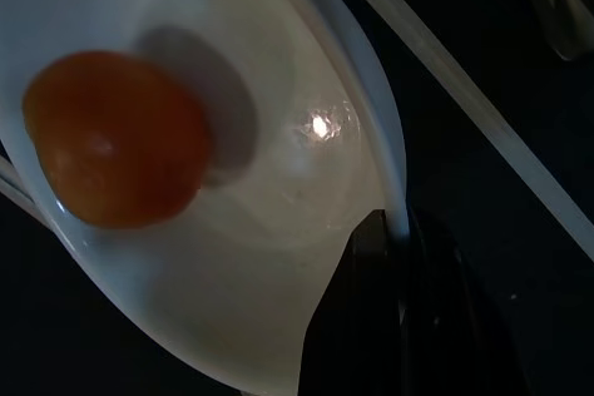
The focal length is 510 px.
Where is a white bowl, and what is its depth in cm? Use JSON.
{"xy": [275, 283], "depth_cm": 16.3}
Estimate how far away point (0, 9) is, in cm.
13.5
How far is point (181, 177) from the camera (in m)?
0.151
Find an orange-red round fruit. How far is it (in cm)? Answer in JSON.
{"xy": [117, 134], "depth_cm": 13.5}
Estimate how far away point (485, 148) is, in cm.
34.5
